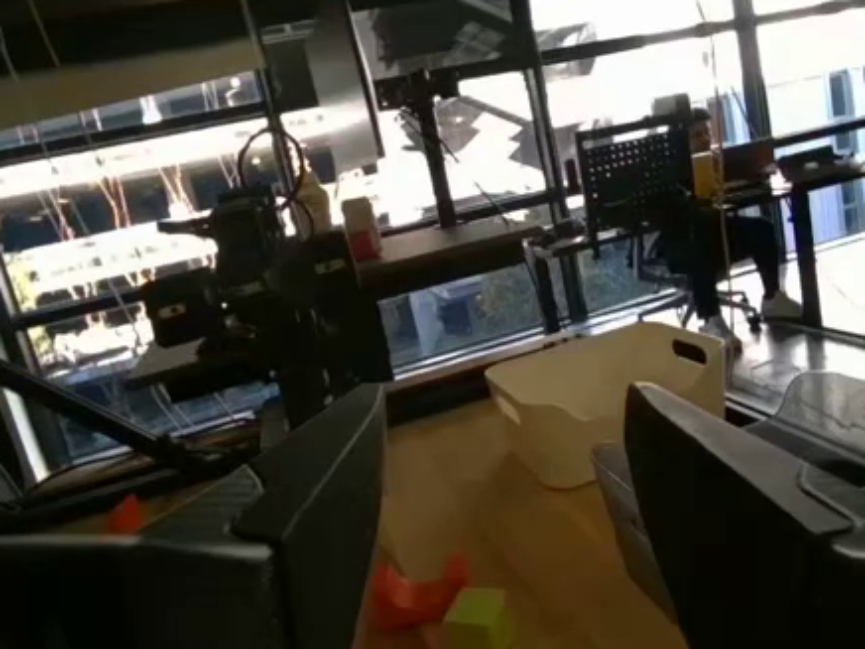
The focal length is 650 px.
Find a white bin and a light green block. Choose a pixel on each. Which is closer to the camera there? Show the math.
White bin: at (556, 388), depth: about 66.5 cm
Light green block: at (477, 618), depth: about 36.3 cm
Comparison: 36.3 < 66.5
Answer: light green block
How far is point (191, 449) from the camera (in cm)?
74.0
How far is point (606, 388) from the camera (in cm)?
68.1
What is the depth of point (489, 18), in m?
3.500
